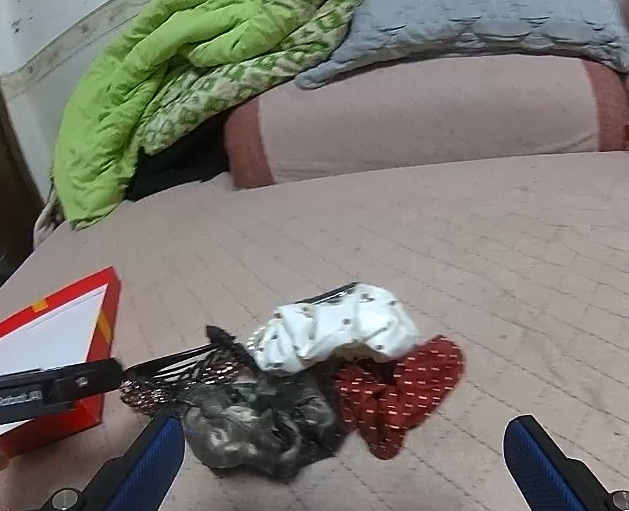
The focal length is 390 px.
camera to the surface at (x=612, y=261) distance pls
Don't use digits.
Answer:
Eleven inches.
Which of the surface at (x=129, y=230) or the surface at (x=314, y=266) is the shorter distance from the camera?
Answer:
The surface at (x=314, y=266).
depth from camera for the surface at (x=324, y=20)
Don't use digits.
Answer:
Twenty-four inches.
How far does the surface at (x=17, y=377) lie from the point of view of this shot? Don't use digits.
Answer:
Five inches.
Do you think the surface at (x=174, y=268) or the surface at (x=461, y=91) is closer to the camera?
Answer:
The surface at (x=174, y=268).
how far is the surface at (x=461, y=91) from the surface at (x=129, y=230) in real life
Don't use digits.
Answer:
Twenty-six inches.
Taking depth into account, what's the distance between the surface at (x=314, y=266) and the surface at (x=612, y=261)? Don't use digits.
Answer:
Twelve inches.
